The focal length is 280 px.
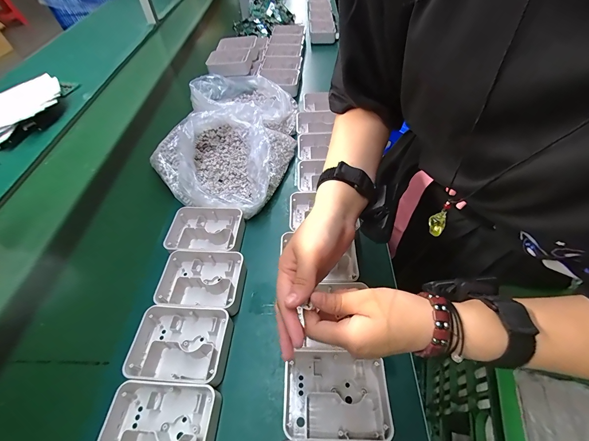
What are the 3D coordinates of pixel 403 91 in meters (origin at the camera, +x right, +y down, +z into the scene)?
(0.106, -0.125, 0.270)

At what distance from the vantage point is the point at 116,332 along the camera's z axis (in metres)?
0.455

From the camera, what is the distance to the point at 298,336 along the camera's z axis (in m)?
0.237

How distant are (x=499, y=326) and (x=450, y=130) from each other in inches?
6.50

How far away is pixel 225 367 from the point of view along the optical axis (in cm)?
40.6

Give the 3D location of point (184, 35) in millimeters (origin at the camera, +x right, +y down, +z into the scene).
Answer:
(-463, -783, 1178)

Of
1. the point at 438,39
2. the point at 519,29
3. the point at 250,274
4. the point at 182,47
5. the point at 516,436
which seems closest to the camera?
the point at 519,29

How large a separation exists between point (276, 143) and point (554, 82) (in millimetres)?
531

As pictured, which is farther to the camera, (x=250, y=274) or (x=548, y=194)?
(x=250, y=274)

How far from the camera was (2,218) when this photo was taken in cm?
61.2

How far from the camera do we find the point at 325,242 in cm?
25.3

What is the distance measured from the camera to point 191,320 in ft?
1.452

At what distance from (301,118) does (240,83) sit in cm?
24.0

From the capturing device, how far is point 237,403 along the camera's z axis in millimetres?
377

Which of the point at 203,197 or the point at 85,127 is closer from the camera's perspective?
the point at 203,197

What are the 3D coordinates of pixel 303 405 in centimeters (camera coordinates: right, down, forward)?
(1.2, 24.6, 37.0)

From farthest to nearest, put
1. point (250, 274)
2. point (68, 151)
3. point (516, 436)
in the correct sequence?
point (68, 151) → point (250, 274) → point (516, 436)

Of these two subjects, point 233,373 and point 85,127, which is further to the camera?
point 85,127

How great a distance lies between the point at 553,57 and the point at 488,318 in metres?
0.188

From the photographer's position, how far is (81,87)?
0.945 metres

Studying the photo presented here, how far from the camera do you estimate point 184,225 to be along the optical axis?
557mm

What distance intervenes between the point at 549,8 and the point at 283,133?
1.848ft

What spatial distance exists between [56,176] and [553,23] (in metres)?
0.960
